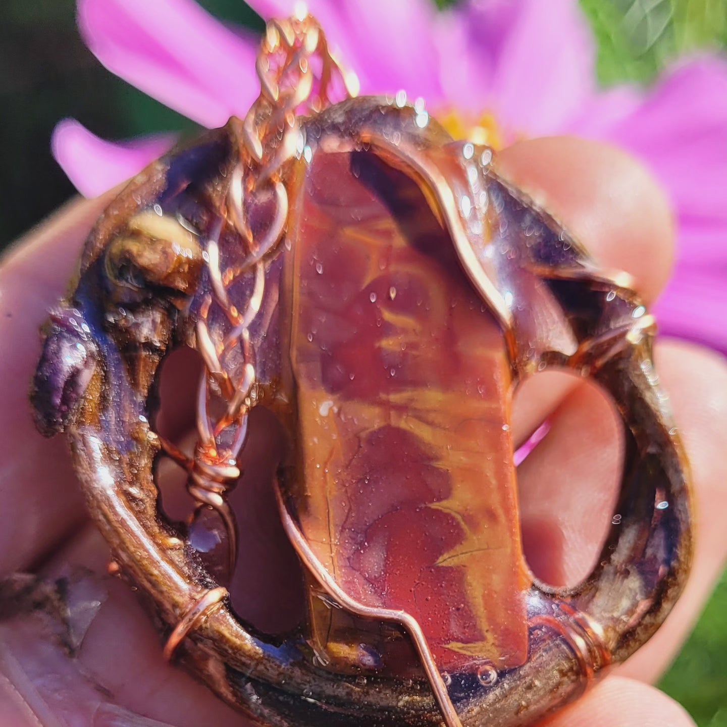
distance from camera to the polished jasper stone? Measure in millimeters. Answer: About 91 mm from the camera.
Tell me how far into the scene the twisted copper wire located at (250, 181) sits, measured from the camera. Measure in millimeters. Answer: It's 90 mm away.
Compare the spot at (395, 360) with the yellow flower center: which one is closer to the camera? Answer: Pretty sure it's the spot at (395, 360).
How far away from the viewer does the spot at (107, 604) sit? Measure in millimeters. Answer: It's 100 mm away.
